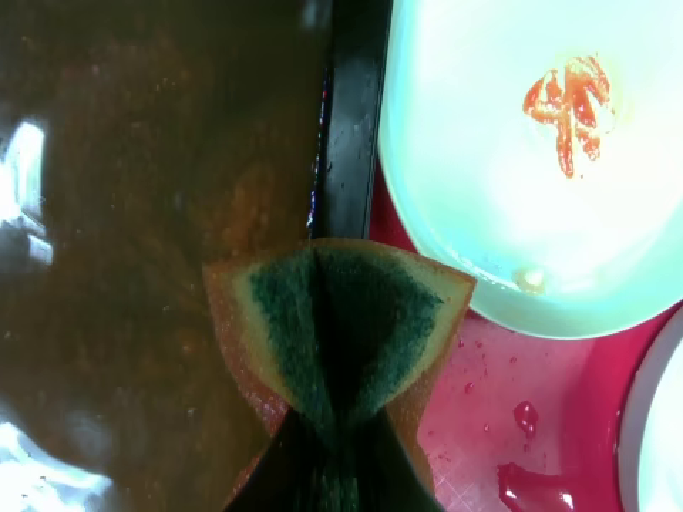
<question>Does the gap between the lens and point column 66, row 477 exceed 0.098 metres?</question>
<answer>yes</answer>
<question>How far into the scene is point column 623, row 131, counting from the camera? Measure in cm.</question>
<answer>It's roughly 18.9 centimetres from the lens.</answer>
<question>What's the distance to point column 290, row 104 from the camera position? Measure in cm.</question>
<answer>Somewhere near 15.8 centimetres.</answer>
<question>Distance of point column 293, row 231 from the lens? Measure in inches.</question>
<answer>It's 6.3 inches away.</answer>
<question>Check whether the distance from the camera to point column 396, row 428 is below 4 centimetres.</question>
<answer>no</answer>
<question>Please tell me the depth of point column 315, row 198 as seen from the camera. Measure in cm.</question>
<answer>Depth: 15.9 centimetres.</answer>
